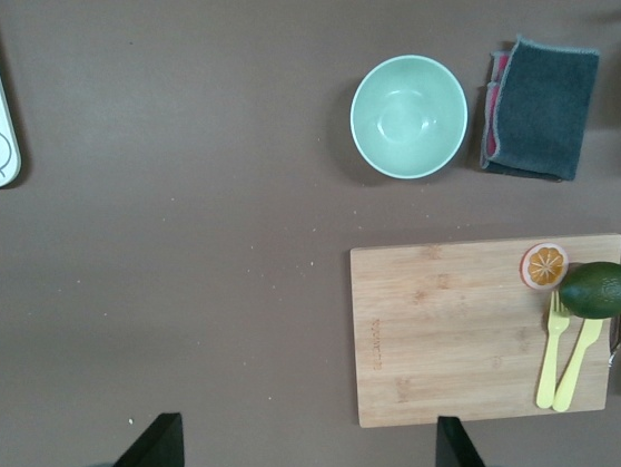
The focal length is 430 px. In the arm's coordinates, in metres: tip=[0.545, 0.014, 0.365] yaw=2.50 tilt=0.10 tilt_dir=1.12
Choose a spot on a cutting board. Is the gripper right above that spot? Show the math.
Cutting board: at (483, 329)
Spot straight below the gripper: (324, 255)
Offset right in the image: about 0.196 m
Offset up in the image: about -0.093 m
Image right, in the arm's axes = (cos(yaw), sin(yaw)) = (cos(2.50), sin(2.50)) = (-0.801, 0.598)
Image up, in the arm's axes = (-sin(yaw), cos(yaw)) = (-0.598, -0.801)
Move = offset right * image right + offset up * image up = 0.196 * (-0.801, 0.598) + (-0.093) * (-0.598, -0.801) = (-0.101, 0.192) m
New position = tip + move = (0.545, 0.014) + (-0.101, 0.192) = (0.444, 0.206) m
Length of the move = sqrt((-0.101)^2 + 0.192^2) = 0.217 m
Lined up (within 0.02 m)? 0.217 >= 0.02, so no
